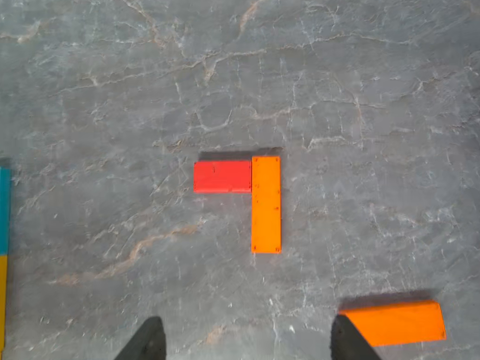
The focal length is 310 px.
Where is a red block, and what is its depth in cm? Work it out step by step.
Pixel: (217, 175)
Endpoints: (193, 177), (250, 176)
Size in the image = sqrt((250 - 193)^2 + (177 - 176)^2) = 57 px
True size ≈ 5.9 cm
Distance = focal length * true size / size in the image = 310 * 5.9 / 57 = 32.1 cm
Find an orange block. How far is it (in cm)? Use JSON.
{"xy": [396, 324], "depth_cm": 28.4}
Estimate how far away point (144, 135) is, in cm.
35.0
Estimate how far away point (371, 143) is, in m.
0.327
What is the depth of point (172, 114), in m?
0.352
